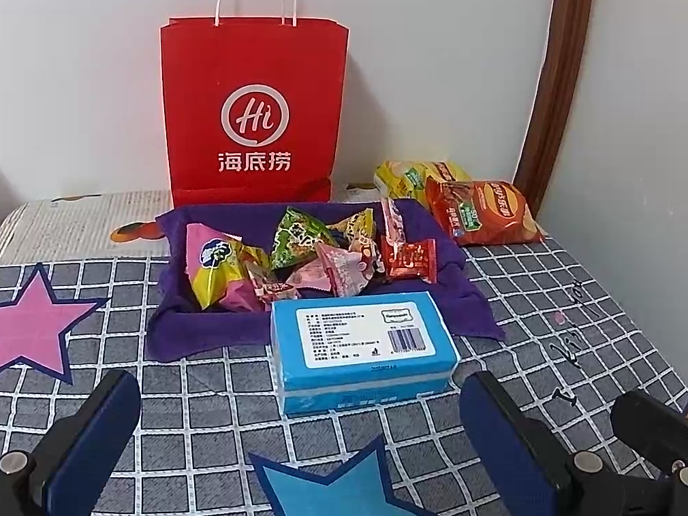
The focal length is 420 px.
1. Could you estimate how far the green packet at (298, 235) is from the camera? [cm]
46.3 cm.
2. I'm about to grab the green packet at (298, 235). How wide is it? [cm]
6.2 cm.
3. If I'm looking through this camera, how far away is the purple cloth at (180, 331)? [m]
0.381 m.
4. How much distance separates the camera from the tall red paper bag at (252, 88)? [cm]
47.3 cm.
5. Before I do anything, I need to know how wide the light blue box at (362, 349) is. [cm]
9.8 cm.
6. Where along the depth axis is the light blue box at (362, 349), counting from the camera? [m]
0.339 m.
